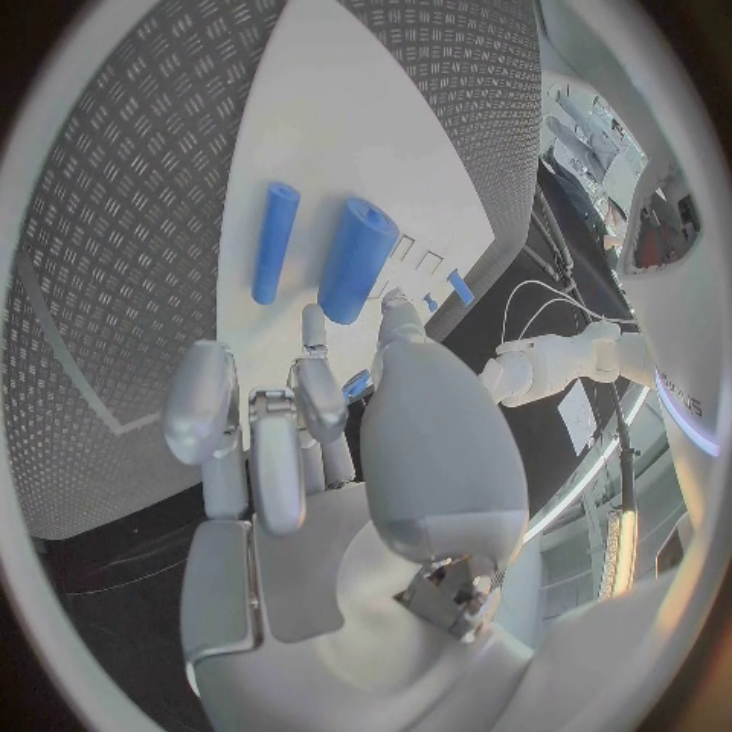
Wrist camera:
Could you work out the distance between the surface at (331,206) and the thick blue cylinder at (360,260)? Answer in a sentence. -> A straight line from the surface at (331,206) to the thick blue cylinder at (360,260) would be 1.2 inches long.
Now determine: the surface at (532,423) or the surface at (430,260), which is farther from the camera? Answer in a sentence. -> Between the surface at (532,423) and the surface at (430,260), the one lying at greater depth is the surface at (532,423).
Depth order question: does the surface at (223,205) come after the surface at (481,247) going away from the camera? True or false? -> false
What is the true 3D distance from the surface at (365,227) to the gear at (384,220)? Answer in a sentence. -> I can't find the gear in this picture.
